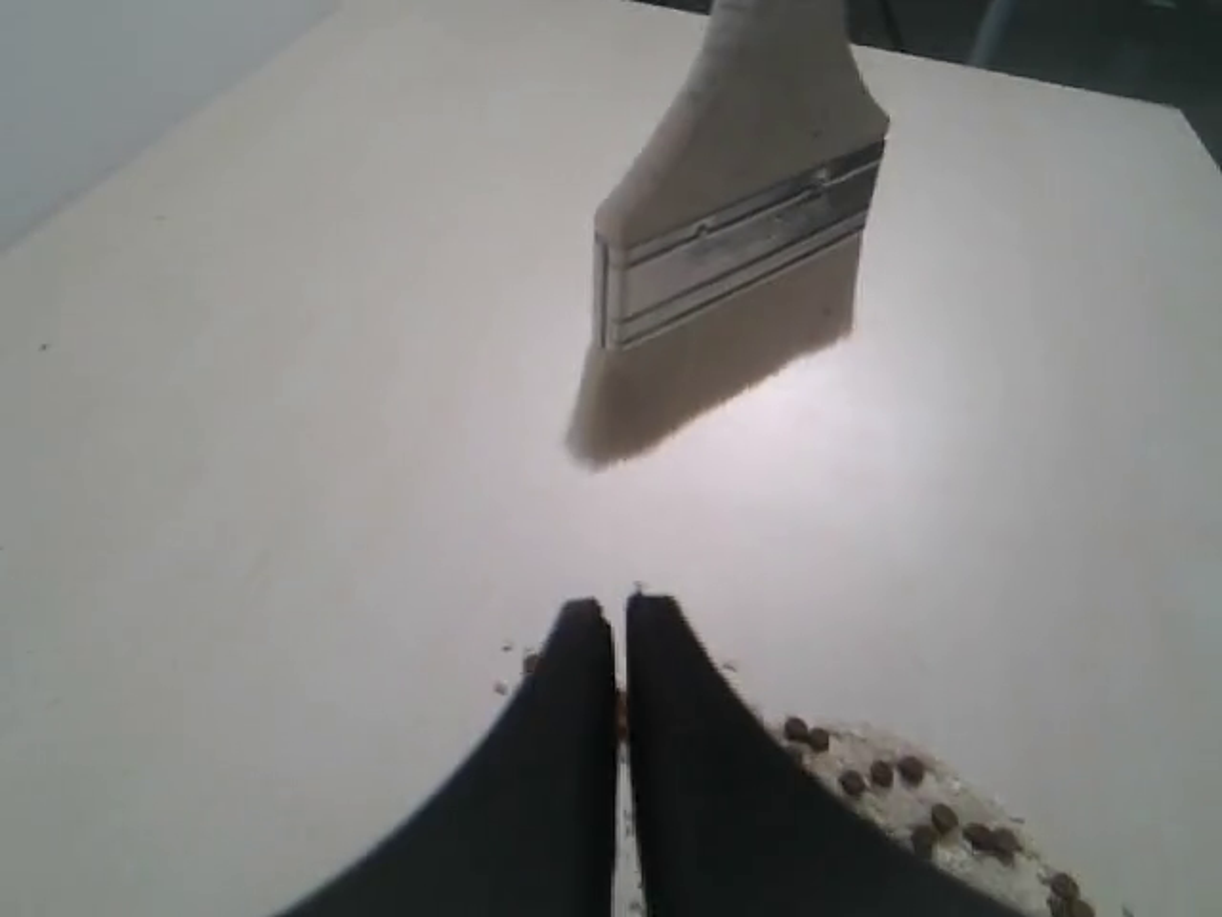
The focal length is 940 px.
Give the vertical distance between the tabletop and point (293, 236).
0.000 m.
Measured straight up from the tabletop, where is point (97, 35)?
0.078 m.
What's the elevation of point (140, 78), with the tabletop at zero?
0.047 m.
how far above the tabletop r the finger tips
0.177 m.
